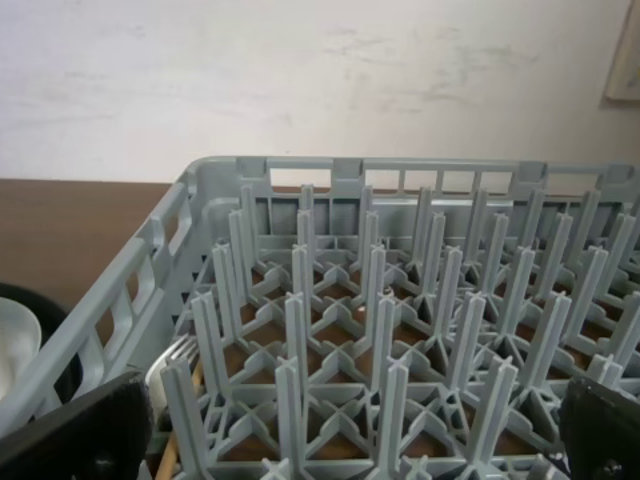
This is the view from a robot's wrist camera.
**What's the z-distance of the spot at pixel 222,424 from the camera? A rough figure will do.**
Roughly 0.27 m.

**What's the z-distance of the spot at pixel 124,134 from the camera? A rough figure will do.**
Roughly 0.61 m.

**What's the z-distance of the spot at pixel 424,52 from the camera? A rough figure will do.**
Roughly 0.54 m.

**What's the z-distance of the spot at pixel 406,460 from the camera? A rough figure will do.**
Roughly 0.25 m.

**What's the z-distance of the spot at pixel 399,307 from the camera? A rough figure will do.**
Roughly 0.36 m.

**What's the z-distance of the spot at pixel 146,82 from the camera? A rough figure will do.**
Roughly 0.58 m.

